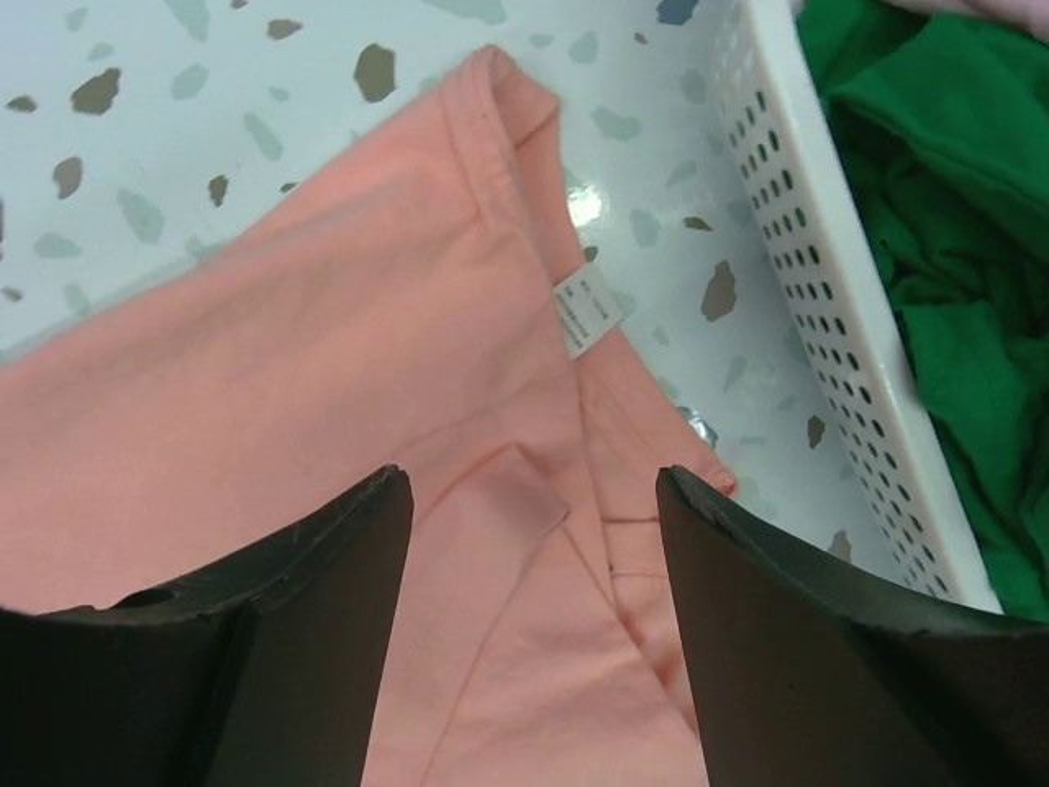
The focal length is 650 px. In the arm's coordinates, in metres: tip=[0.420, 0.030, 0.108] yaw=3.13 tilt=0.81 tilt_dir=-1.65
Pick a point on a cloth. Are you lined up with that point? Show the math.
Cloth: pixel (377, 328)
Spot straight below the gripper: (515, 435)
Error right in the picture ≈ -0.050 m
Error up in the picture ≈ 0.039 m
Picture right, in the arm's axes = (cos(yaw), sin(yaw)) = (cos(3.13), sin(3.13)) = (-1.000, 0.012)
Picture up, in the arm's axes = (-sin(yaw), cos(yaw)) = (-0.012, -1.000)
Move = error right × picture right + error up × picture up = -0.050 × (-1.000, 0.012) + 0.039 × (-0.012, -1.000) = (0.050, -0.040) m
Goal = tip + move = (0.420, 0.030) + (0.050, -0.040) = (0.470, -0.010) m
Distance to move = √(0.050² + (-0.040)²) = 0.064 m
Lined up (within 0.02 m)? 0.064 ≥ 0.02, so no
